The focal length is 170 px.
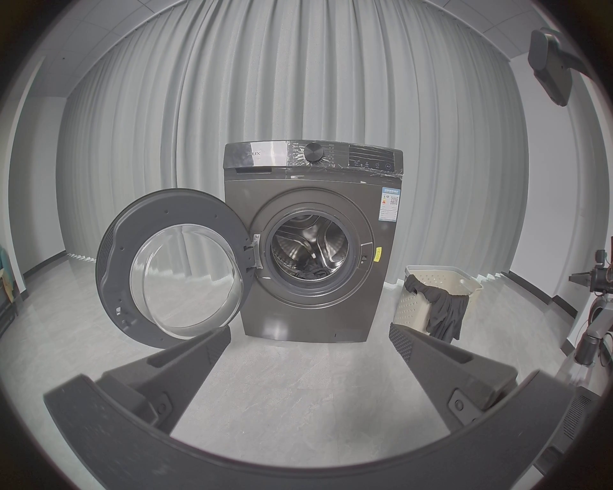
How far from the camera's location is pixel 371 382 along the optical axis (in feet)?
1.718

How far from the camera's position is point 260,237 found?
571 mm

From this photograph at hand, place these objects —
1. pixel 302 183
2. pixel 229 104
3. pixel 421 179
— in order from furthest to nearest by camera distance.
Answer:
pixel 421 179
pixel 229 104
pixel 302 183

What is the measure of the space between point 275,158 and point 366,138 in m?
0.821

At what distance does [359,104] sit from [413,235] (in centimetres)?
99.8

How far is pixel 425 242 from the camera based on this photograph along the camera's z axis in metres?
1.100

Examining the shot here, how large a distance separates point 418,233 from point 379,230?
82.6 centimetres

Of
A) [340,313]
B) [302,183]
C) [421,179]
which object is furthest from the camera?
[421,179]

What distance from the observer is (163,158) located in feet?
2.893

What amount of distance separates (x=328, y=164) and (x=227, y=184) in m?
0.337

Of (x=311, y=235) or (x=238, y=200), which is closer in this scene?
(x=238, y=200)

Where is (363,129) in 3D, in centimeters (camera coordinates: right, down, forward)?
(36.4, -73.7, 90.1)

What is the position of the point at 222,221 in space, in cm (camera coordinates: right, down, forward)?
(-23.4, -6.3, 43.1)

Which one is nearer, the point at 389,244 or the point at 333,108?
the point at 389,244

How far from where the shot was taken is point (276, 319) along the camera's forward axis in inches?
26.69

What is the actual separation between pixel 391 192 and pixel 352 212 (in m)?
0.145

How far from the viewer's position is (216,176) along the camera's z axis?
1008mm

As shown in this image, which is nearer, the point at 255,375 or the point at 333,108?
the point at 255,375

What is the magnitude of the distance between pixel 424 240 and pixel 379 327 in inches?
29.13

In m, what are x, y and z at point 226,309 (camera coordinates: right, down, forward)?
(-0.236, 0.194, 0.443)

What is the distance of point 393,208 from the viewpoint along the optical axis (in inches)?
20.09

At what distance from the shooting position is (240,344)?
0.688 m

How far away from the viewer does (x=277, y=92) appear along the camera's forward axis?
2.710 ft
